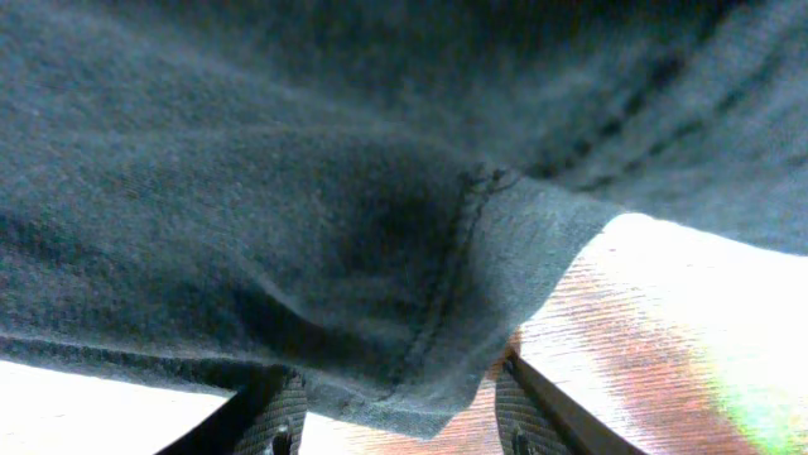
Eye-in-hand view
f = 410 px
Prompt: How far are the tips of the gripper jaws from the T-shirt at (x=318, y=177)?
Response: Approx. 5.3 cm

